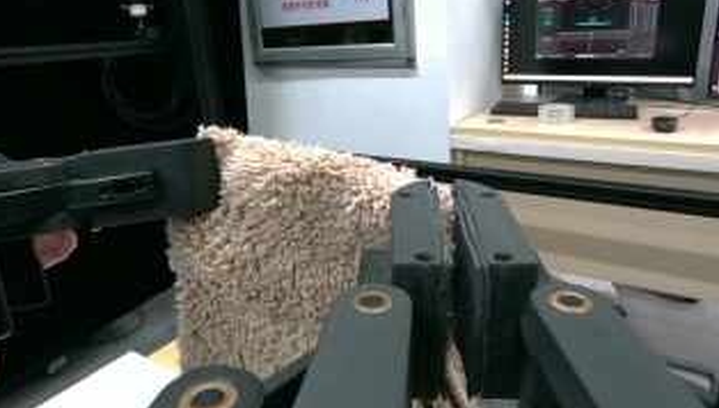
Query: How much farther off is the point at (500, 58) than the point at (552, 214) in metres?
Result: 0.3 meters behind.
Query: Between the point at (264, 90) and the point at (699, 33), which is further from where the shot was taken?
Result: My answer is the point at (264, 90).
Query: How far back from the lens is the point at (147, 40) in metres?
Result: Roughly 1.5 meters.
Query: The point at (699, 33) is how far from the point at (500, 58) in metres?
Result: approx 0.6 meters
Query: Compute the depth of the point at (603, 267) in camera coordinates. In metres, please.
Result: Depth: 1.3 meters.
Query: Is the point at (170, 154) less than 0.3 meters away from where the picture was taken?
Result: Yes.
